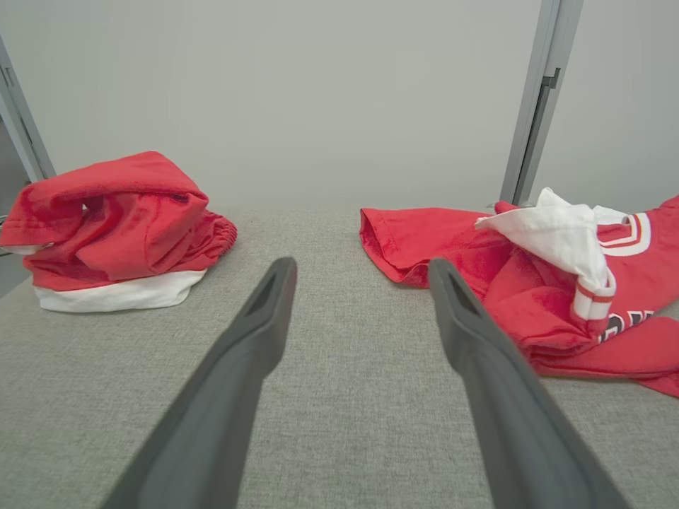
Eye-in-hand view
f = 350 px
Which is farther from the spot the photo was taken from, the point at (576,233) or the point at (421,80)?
The point at (421,80)
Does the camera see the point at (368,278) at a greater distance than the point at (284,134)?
No
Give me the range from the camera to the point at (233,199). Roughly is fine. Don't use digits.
Seventy-seven centimetres
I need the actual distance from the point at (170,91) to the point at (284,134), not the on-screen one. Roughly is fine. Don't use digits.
Twenty-two centimetres
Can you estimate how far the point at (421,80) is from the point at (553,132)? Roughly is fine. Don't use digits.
Twenty-seven centimetres
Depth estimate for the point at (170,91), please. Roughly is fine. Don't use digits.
Sixty-seven centimetres
